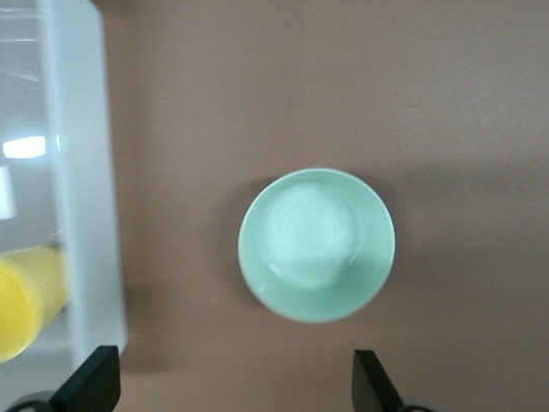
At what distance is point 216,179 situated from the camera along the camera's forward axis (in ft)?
1.116

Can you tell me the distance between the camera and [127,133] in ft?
1.096

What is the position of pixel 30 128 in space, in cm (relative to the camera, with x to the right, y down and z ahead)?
(-20.9, -6.7, 33.3)

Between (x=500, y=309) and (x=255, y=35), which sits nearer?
(x=255, y=35)

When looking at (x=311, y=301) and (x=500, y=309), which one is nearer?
(x=311, y=301)

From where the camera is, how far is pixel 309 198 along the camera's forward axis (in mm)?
341

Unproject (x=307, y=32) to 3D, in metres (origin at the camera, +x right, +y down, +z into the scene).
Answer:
(0.026, -0.141, 0.327)

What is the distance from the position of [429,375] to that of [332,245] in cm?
15.6

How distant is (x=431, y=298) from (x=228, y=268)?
184mm

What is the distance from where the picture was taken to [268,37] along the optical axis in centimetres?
32.7

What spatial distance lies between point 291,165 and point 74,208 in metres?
0.173

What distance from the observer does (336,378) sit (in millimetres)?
364

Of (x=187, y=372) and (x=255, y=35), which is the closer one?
(x=255, y=35)

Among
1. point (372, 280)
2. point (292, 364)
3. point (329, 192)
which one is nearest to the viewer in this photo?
point (372, 280)

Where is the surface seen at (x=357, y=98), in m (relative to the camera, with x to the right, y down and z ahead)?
(0.068, -0.089, 0.335)

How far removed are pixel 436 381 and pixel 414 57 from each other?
29.0 centimetres

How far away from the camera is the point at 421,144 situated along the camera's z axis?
13.40 inches

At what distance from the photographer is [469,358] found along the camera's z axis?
1.194ft

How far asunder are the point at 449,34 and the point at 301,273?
0.763 feet

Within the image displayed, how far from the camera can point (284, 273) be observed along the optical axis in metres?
0.348

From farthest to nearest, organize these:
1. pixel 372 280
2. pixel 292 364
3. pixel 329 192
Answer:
pixel 292 364 > pixel 329 192 > pixel 372 280

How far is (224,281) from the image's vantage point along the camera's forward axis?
0.351 m

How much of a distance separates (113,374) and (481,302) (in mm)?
328
